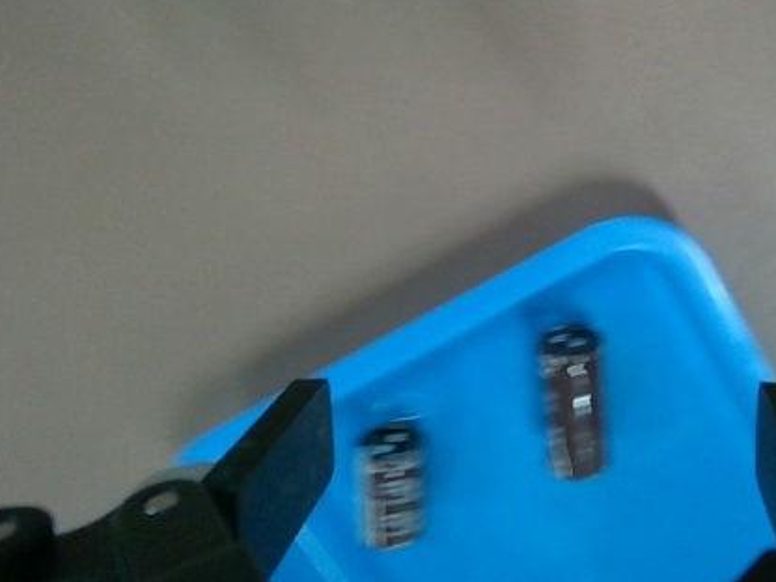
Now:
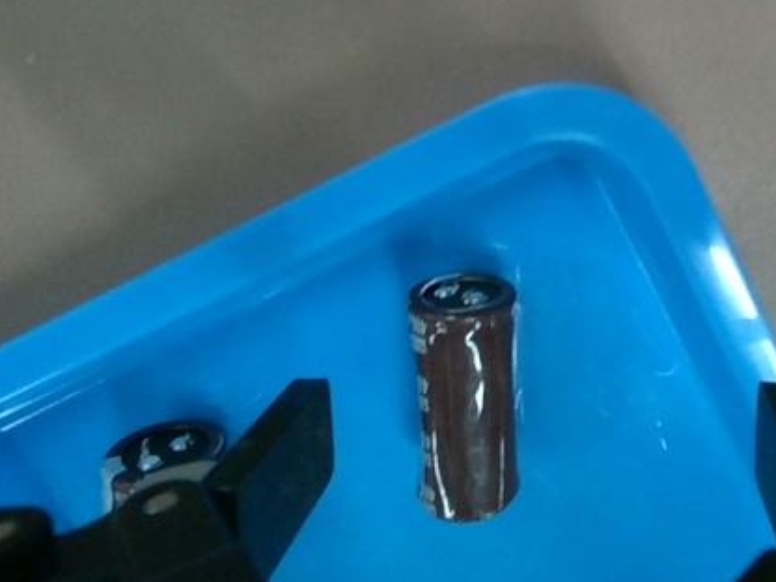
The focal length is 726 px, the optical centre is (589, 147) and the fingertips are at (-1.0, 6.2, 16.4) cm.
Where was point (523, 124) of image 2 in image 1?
[604, 241]
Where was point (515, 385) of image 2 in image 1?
[605, 394]
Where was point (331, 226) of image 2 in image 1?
[492, 308]
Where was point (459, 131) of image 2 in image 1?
[567, 248]
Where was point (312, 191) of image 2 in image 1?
[480, 288]
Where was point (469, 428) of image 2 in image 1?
[578, 421]
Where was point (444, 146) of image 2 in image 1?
[558, 257]
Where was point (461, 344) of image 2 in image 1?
[571, 372]
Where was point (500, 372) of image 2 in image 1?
[595, 387]
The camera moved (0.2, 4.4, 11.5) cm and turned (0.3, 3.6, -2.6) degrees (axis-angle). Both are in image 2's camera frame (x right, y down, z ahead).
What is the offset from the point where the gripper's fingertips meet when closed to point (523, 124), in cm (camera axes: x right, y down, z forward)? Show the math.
Match in image 1: (604, 241)
Lens distortion: small
Corrected for the turn = (604, 241) rotated by (-0.3, -3.6, 2.6) degrees = (554, 244)
Disparity in y = 244 − 124 = 120 px
Pixels from centre = 244 − 147 = 97 px
Depth = (focal length × move down − pixels from centre × move ahead) ÷ disparity = (726 × 4.4 − 97 × 11.5) ÷ 120 = (3194.4 − 1115.5) ÷ 120 = 2078.9 ÷ 120 = 17.3 cm
Right of the camera = (x − centre x) × depth ÷ focal length = (523 − 589) × 17.3 ÷ 726 = -1.6 cm
Down from the camera = (y − centre y) × depth ÷ focal length = (124 − 147) × 17.3 ÷ 726 = -0.5 cm
Offset = (right, down, depth) − fingertips = (-1.6, -0.5, 17.3) − (-1.0, 6.2, 16.4) = (-0.6, -6.7, 0.9) cm
Would the fingertips close on that exact spot? no
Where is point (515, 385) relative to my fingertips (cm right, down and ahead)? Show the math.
Match in image 1: (605, 394)
Lens distortion: small
Corrected for the turn = (605, 394) rotated by (-0.3, -3.6, 2.6) degrees = (548, 398)
Disparity in x = 548 − 515 = 33 px
Pixels from centre = 548 − 589 = -41 px
Depth = (focal length × move right − pixels from centre × move ahead) ÷ disparity = (726 × 0.2 − (-41) × 11.5) ÷ 33 = (145.2 − (-471.5)) ÷ 33 = 616.7 ÷ 33 = 18.7 cm
Right of the camera = (x − centre x) × depth ÷ focal length = (515 − 589) × 18.7 ÷ 726 = -1.9 cm
Down from the camera = (y − centre y) × depth ÷ focal length = (385 − 147) × 18.7 ÷ 726 = 6.1 cm
Offset = (right, down, depth) − fingertips = (-1.9, 6.1, 18.7) − (-1.0, 6.2, 16.4) = (-0.9, -0.1, 2.3) cm
Would the fingertips close on that exact spot? no
